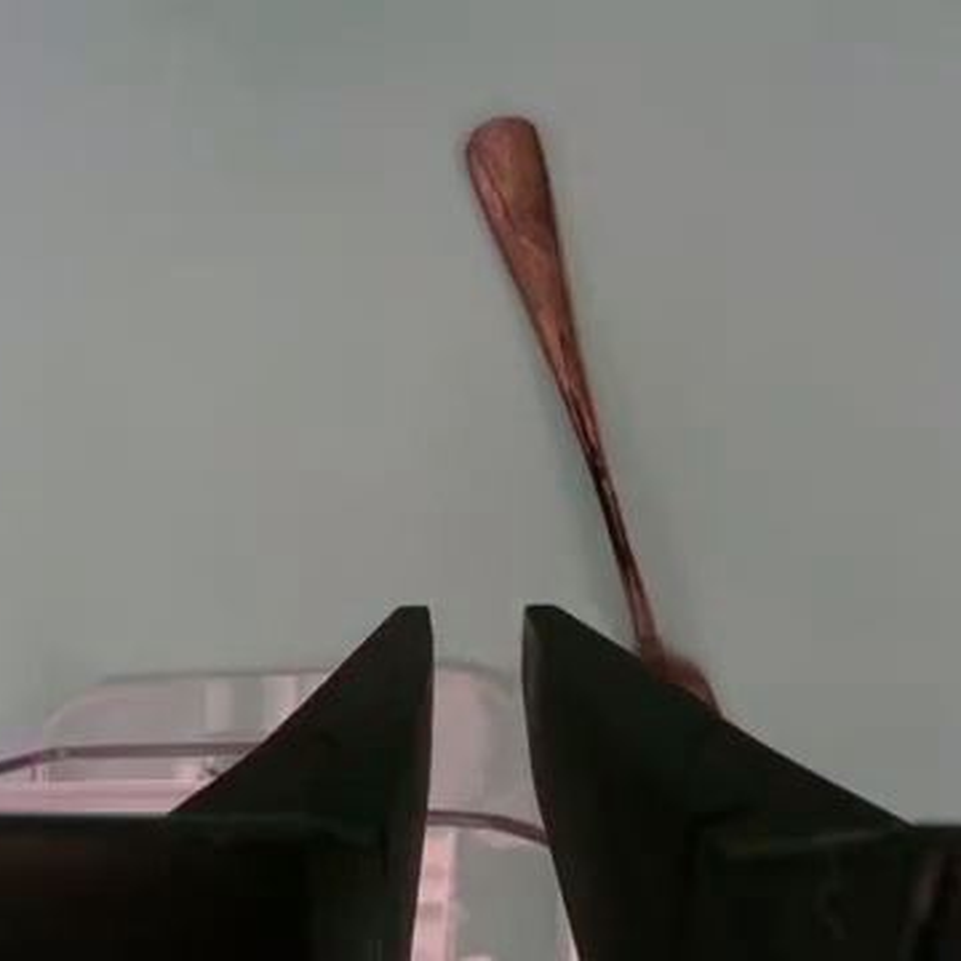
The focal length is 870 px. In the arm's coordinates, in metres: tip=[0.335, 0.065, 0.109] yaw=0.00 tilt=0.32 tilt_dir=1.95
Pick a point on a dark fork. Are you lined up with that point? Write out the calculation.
Dark fork: at (559, 361)
Spot straight below the gripper: (489, 541)
Gap right in the image ≈ 0.018 m
Gap up in the image ≈ 0.046 m
Image right, in the arm's axes = (cos(yaw), sin(yaw)) = (cos(0.00), sin(0.00)) = (1.000, 0.000)
Image up, in the arm's axes = (-sin(yaw), cos(yaw)) = (0.000, 1.000)
Move = gap right * image right + gap up * image up = 0.018 * (1.000, 0.000) + 0.046 * (0.000, 1.000) = (0.018, 0.046) m
New position = tip + move = (0.335, 0.065) + (0.018, 0.046) = (0.353, 0.111) m
Length of the move = sqrt(0.018^2 + 0.046^2) = 0.049 m
Lined up (within 0.02 m)? 0.049 >= 0.02, so no
